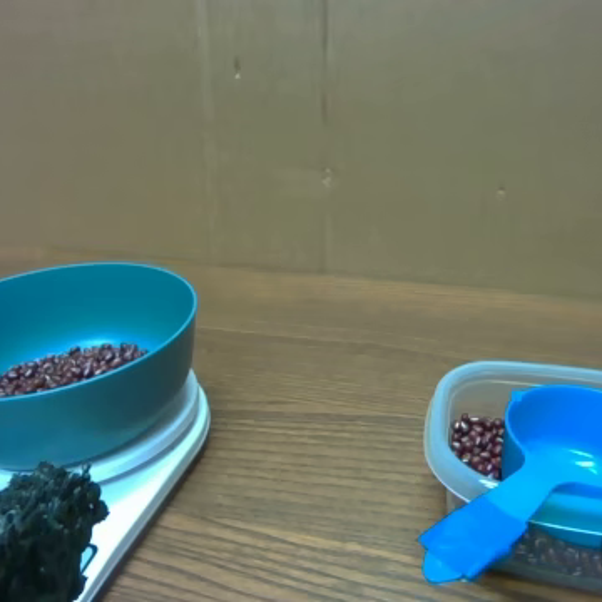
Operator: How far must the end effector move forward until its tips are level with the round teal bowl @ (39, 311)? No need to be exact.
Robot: 0.27 meters
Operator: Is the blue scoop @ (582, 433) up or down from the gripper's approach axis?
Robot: Down
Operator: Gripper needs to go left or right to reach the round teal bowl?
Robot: Left
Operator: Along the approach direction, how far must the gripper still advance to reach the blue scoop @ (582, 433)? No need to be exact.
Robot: 0.19 meters
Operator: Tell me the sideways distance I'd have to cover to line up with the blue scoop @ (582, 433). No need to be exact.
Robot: Right by 0.13 meters
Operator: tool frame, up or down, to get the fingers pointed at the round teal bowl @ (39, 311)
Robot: Down
